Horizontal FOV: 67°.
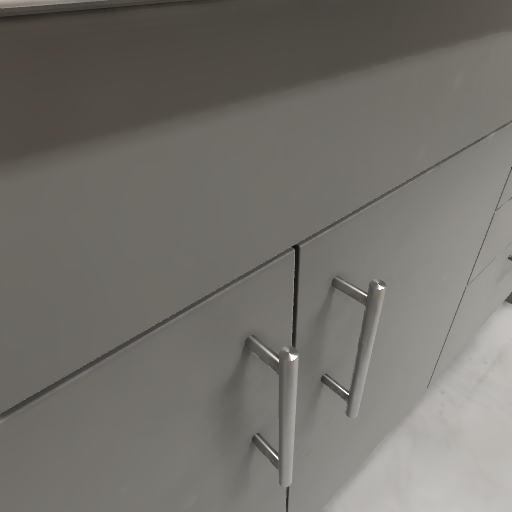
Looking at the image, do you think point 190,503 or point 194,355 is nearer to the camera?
point 194,355

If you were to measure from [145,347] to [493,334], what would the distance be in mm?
1218

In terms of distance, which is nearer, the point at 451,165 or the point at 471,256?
the point at 451,165

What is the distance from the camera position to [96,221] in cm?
15.7

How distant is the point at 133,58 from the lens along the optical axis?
0.456 ft

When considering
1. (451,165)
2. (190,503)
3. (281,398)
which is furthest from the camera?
(451,165)

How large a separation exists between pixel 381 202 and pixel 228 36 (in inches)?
7.81

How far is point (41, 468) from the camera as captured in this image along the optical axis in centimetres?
19.4

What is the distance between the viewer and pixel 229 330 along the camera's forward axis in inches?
9.88

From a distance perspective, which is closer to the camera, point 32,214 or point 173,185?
point 32,214

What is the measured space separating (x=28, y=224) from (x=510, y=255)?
897 mm

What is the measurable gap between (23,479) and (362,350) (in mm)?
243

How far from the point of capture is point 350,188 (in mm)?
275

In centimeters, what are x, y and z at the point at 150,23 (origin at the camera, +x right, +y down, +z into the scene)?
(-3.7, -8.2, 13.8)

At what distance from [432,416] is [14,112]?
3.464ft

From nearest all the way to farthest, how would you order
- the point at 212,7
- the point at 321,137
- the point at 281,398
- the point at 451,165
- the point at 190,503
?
the point at 212,7 → the point at 321,137 → the point at 281,398 → the point at 190,503 → the point at 451,165

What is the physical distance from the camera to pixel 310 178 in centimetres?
23.9

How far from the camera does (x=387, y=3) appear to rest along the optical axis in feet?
0.713

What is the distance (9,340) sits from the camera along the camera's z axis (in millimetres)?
154

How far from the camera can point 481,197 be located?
0.496 meters

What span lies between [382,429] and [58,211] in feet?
2.346

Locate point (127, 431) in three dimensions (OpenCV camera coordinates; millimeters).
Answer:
(-75, 102, 226)

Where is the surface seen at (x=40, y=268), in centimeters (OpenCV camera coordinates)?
(-8.3, 0.5, 14.9)
